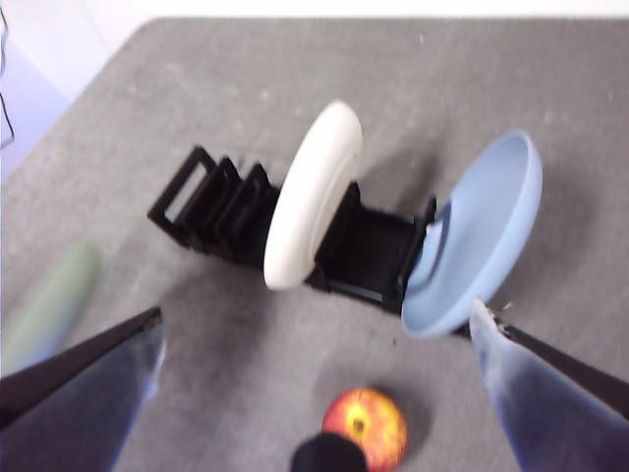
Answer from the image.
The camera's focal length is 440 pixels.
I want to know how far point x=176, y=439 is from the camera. About 46.9cm.
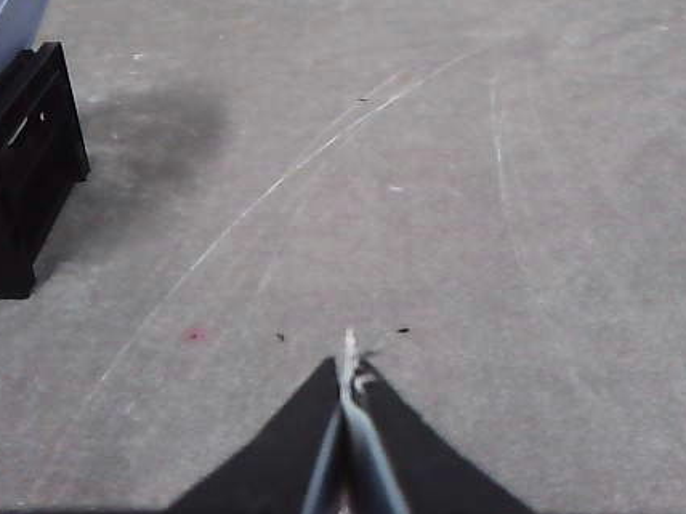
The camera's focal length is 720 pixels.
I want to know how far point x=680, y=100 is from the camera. About 50.9cm.
